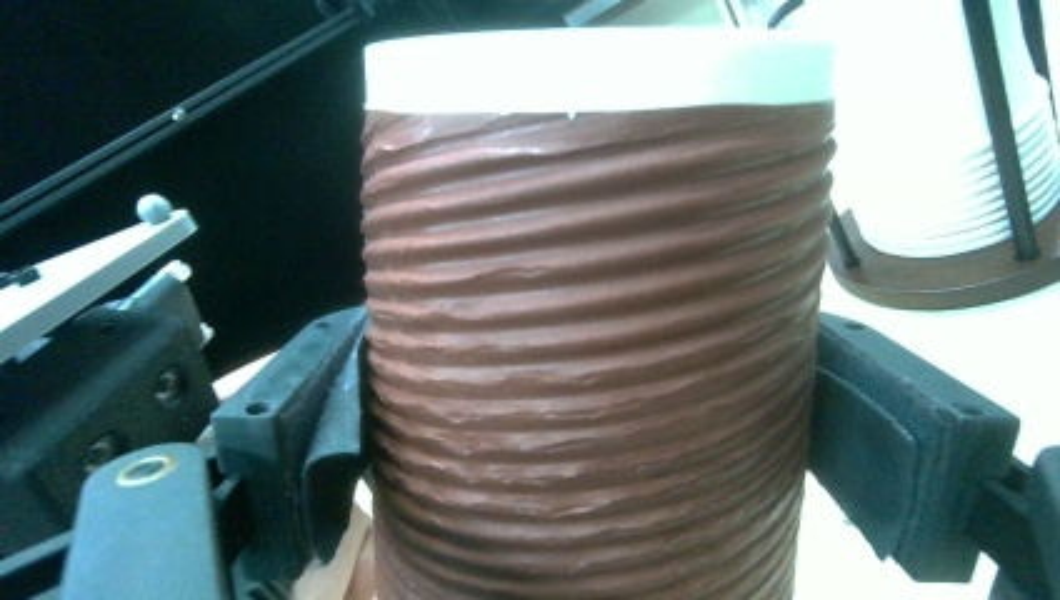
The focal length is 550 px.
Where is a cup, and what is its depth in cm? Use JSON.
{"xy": [588, 326], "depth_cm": 5.9}
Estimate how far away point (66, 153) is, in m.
1.106
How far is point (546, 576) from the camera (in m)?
0.066
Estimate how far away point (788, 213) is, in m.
0.065
